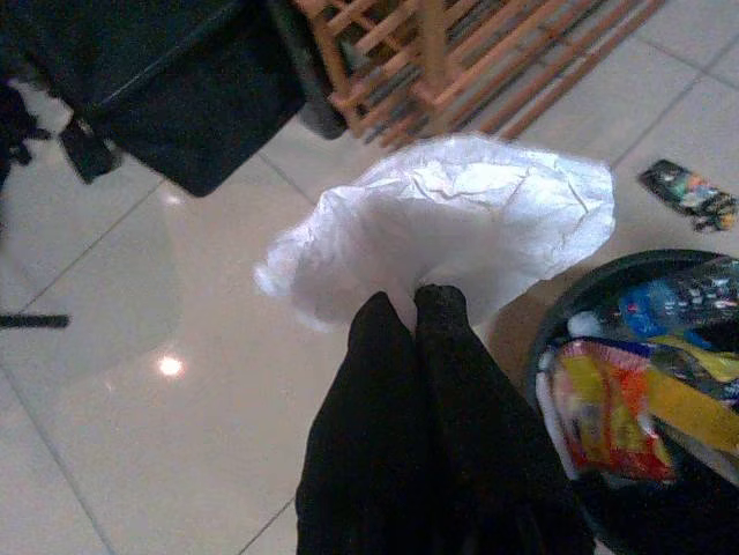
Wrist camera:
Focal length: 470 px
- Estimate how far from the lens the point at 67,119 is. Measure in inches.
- 35.8 inches or so.
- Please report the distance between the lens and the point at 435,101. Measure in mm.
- Around 449 millimeters.
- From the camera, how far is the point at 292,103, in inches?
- 30.8 inches or so.
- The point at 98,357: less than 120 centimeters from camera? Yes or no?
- yes
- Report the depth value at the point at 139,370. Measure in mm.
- Estimated at 734 millimeters.
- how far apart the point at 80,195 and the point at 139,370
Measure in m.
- My estimate is 0.361 meters.
